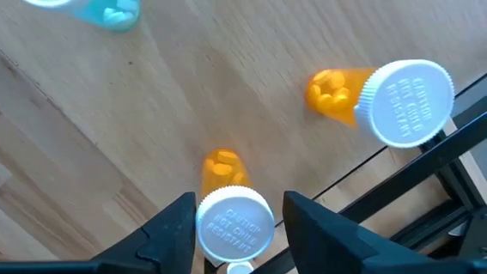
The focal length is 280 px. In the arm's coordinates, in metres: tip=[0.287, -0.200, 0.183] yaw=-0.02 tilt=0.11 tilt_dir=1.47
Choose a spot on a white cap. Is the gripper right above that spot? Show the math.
White cap: pixel (231, 216)
Going straight down, the gripper lands at: (244, 202)
Gap right in the picture ≈ -0.007 m
Gap up in the picture ≈ 0.004 m
Picture right, in the arm's axes = (cos(yaw), sin(yaw)) = (cos(-0.02), sin(-0.02)) = (1.000, -0.020)
Picture up, in the arm's axes = (-sin(yaw), cos(yaw)) = (0.020, 1.000)
Move = gap right · picture right + gap up · picture up = -0.007 · (1.000, -0.020) + 0.004 · (0.020, 1.000) = (-0.007, 0.004) m
Goal = tip + move = (0.287, -0.200) + (-0.007, 0.004) = (0.280, -0.196) m
Distance to move = √((-0.007)² + 0.004²) = 0.008 m
Lined up (within 0.02 m)? 0.008 < 0.02, so yes
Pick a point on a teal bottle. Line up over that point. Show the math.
Teal bottle: pixel (113, 13)
Going straight down, the gripper lands at: (244, 202)
Gap right in the picture ≈ -0.055 m
Gap up in the picture ≈ 0.074 m
Picture right, in the arm's axes = (cos(yaw), sin(yaw)) = (cos(-0.02), sin(-0.02)) = (1.000, -0.020)
Picture up, in the arm's axes = (-sin(yaw), cos(yaw)) = (0.020, 1.000)
Move = gap right · picture right + gap up · picture up = -0.055 · (1.000, -0.020) + 0.074 · (0.020, 1.000) = (-0.054, 0.075) m
Goal = tip + move = (0.287, -0.200) + (-0.054, 0.075) = (0.233, -0.125) m
Distance to move = √((-0.054)² + 0.075²) = 0.092 m
Lined up already (within 0.02 m)? 0.092 ≥ 0.02, so no
